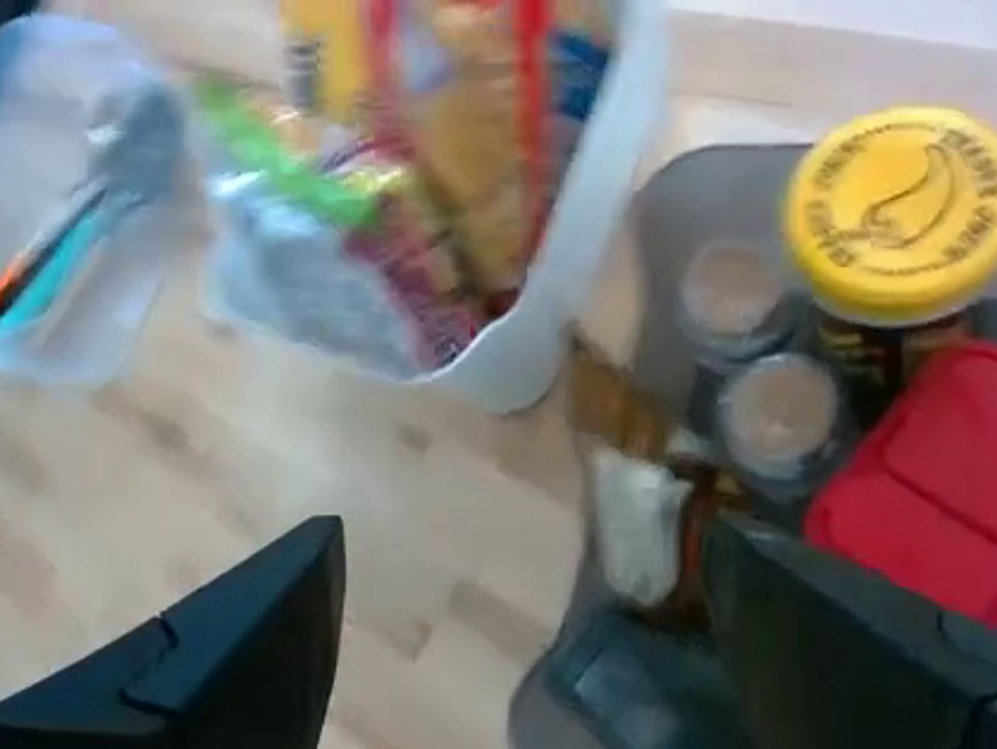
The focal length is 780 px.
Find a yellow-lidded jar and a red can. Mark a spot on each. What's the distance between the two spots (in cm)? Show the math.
Yellow-lidded jar: pixel (907, 213), depth ≈ 17.1 cm
Red can: pixel (974, 478), depth ≈ 17.8 cm
Difference in the image plane ≈ 6.2 cm
Depth difference = 17.8 - 17.1 = 0.7 cm
Distance = √(difference in the image plane² + depth difference²) = √(6.2² + 0.7²) = 6.2 cm
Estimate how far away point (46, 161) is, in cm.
55.6
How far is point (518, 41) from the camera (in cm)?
24.0
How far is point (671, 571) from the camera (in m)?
0.22
